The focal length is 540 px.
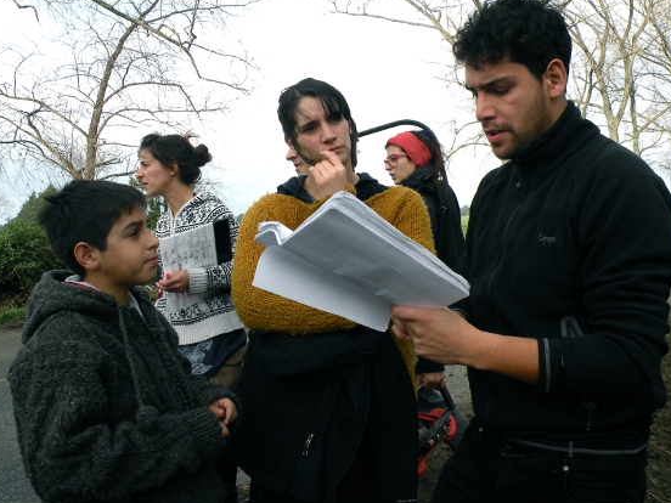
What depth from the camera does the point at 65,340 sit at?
5.13 feet

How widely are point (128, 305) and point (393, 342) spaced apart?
98 cm

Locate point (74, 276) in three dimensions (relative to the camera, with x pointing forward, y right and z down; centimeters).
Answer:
(193, -94, 9)

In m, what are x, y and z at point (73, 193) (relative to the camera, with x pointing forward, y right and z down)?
(1.94, -0.95, -0.21)

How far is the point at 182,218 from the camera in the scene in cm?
291

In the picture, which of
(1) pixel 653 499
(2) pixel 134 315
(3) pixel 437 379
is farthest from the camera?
(1) pixel 653 499

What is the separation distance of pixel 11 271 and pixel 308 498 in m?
11.5

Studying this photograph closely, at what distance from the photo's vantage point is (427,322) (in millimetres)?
1296

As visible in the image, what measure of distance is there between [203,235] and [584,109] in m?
12.2

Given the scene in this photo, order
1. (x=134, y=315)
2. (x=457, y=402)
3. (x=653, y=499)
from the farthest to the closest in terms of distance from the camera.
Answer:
(x=457, y=402)
(x=653, y=499)
(x=134, y=315)

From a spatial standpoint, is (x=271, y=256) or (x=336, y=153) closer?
(x=271, y=256)

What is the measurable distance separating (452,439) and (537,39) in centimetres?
254

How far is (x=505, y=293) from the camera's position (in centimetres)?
151

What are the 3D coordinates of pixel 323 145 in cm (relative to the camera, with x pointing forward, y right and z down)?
(203, -4, -40)

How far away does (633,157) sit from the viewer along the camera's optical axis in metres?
1.35

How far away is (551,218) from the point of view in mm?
1429

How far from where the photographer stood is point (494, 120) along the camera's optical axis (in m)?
1.54

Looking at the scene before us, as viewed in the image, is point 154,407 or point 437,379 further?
point 437,379

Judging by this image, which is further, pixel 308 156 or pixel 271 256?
pixel 308 156

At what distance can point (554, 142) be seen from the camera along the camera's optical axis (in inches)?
59.7

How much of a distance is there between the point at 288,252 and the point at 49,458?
0.91m

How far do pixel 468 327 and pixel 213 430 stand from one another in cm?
92

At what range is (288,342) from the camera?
1.81m
